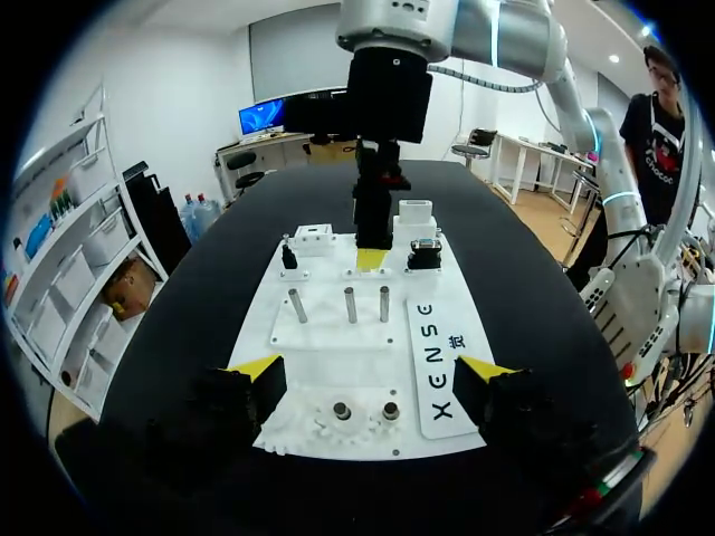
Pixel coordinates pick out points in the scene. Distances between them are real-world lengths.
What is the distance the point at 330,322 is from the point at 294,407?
92 millimetres

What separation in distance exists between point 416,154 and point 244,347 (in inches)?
126.38

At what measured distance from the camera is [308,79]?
2.279 m

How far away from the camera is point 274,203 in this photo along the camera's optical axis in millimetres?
501

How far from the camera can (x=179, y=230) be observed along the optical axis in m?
1.321

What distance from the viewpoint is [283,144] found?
2.461 metres

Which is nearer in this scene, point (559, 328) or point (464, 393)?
point (464, 393)

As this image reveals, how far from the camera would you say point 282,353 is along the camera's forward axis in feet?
0.661

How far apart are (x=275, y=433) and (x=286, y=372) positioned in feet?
0.197

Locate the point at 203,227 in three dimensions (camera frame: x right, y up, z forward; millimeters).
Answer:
(-1377, 384, 1595)

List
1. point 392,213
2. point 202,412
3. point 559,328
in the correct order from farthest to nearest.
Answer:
1. point 392,213
2. point 559,328
3. point 202,412

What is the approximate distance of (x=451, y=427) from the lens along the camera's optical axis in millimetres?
141

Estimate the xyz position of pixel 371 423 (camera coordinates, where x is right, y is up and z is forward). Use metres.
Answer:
(0.002, -0.109, 0.145)

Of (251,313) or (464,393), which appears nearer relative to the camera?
(464,393)

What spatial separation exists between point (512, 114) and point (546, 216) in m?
1.328

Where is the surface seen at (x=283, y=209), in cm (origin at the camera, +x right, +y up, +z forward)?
(-18.3, 13.7, 47.0)

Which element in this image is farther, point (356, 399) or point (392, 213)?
point (392, 213)

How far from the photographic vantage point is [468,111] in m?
2.299

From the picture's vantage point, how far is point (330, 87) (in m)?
2.366

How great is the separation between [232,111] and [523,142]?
3.518 metres

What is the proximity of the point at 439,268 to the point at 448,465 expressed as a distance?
0.731 feet

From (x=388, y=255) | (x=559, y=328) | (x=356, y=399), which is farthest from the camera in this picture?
(x=388, y=255)

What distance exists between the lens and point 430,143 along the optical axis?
271.3 cm
